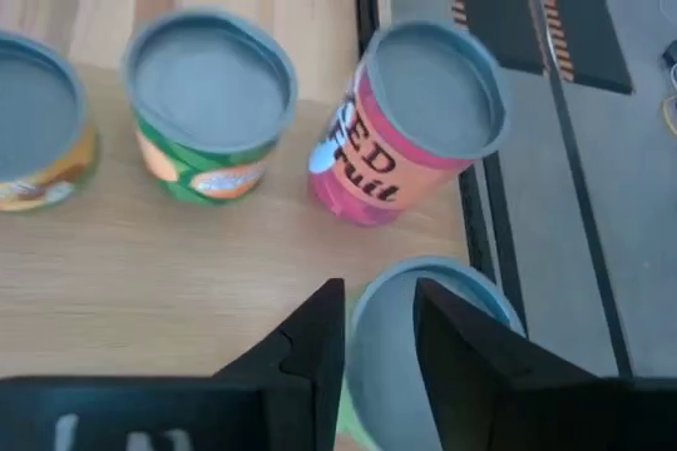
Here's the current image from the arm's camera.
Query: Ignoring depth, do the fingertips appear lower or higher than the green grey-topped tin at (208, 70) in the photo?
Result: lower
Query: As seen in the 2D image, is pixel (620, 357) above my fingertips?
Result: no
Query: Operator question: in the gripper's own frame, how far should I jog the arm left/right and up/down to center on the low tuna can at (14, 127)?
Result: left 0.129 metres, then up 0.039 metres
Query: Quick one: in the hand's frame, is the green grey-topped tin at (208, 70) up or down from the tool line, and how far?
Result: up 0.058 metres
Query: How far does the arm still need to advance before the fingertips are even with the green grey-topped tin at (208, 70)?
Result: 0.068 metres
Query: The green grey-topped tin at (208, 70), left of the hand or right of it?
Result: left
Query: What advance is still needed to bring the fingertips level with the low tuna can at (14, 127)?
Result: 0.054 metres
